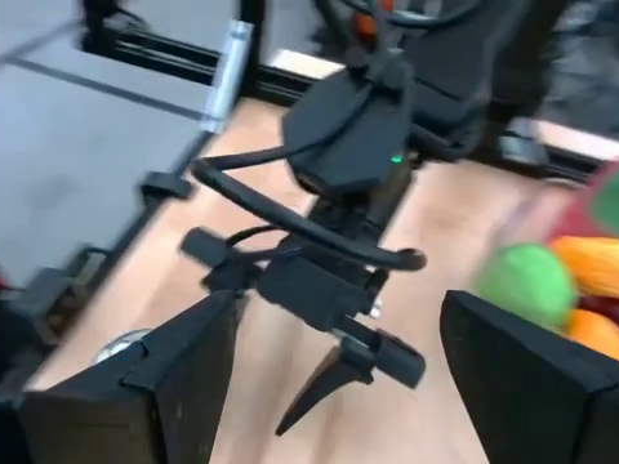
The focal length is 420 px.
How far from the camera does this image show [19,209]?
1362 millimetres

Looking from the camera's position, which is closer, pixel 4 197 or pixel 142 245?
pixel 142 245

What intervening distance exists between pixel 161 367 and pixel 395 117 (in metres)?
0.177

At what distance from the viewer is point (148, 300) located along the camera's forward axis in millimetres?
370

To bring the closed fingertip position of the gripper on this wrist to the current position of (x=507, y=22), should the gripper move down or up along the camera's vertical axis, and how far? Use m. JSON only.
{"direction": "up", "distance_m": 0.152}

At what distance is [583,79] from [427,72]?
8.979 feet

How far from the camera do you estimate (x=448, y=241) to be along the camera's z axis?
1.607ft

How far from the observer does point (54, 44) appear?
2.153 meters

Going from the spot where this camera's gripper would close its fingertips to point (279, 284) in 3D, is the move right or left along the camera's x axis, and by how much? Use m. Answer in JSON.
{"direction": "left", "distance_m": 0.024}

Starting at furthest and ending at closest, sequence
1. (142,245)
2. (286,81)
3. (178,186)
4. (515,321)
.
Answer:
(286,81) → (178,186) → (142,245) → (515,321)

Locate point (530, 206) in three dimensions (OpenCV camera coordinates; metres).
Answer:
(0.294, -0.034, 0.561)

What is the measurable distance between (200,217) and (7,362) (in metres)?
0.216

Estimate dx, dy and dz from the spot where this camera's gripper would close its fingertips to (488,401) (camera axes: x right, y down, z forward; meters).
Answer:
(0.029, 0.015, -0.025)

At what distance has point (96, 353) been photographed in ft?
1.080

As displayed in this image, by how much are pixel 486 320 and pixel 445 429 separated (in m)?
0.301

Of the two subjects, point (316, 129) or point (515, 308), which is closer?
point (316, 129)

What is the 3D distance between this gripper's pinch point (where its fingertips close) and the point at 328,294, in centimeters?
11.3

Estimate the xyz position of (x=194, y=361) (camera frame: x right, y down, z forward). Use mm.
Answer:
(-20, 23, 72)

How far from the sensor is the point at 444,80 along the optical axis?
0.258 metres

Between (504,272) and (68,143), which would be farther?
(68,143)

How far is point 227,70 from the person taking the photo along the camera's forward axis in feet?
1.806

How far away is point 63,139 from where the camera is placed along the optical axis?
1.639m

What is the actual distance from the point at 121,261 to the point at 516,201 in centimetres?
49.3

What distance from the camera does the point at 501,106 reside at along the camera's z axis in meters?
0.550

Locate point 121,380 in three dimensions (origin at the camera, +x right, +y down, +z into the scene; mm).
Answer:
(-27, 22, 59)

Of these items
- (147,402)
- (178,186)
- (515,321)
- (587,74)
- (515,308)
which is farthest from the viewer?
(587,74)

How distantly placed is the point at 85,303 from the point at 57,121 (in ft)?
5.596
